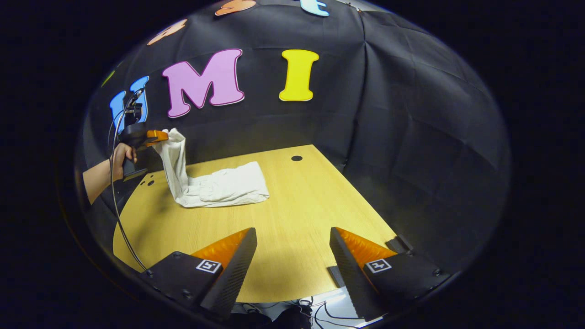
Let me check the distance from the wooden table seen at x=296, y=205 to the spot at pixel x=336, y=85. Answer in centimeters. Approximately 67.7 cm.
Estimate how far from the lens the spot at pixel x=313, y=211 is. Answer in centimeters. Approximately 43.7 cm.
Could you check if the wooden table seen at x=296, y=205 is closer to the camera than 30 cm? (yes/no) No.
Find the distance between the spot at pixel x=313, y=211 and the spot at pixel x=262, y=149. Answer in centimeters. Approximately 49.0 cm.
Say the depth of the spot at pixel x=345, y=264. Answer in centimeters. Approximately 8.4 cm.
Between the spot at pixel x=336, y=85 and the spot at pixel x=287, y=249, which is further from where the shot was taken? The spot at pixel x=336, y=85.
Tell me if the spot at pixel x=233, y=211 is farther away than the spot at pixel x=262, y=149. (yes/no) No.
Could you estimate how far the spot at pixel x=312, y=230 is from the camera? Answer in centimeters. Approximately 37.2 cm.
